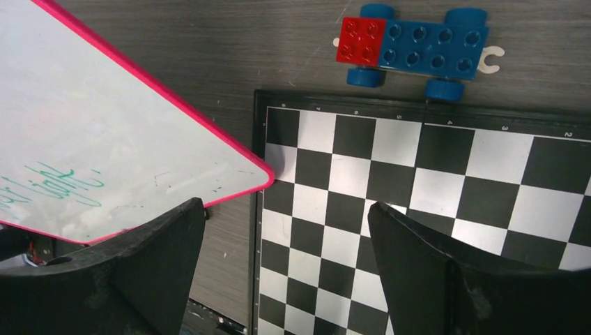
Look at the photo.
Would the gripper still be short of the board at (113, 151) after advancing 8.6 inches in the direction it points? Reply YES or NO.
NO
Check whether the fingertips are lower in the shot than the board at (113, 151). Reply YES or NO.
YES
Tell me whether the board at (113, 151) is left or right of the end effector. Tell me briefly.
left
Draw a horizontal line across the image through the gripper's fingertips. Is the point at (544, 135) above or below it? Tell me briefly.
The point at (544, 135) appears above the gripper's fingertips in the image.
